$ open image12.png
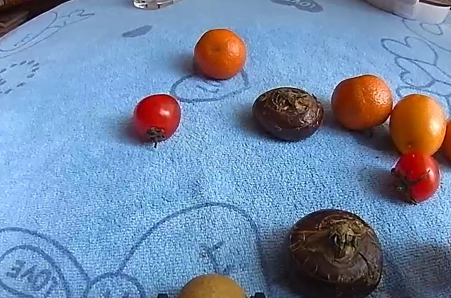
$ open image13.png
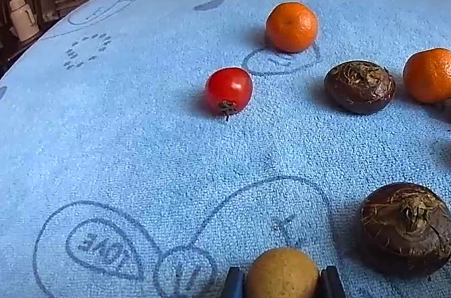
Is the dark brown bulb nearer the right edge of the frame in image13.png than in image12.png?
Yes
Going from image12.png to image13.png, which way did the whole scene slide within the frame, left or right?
Right
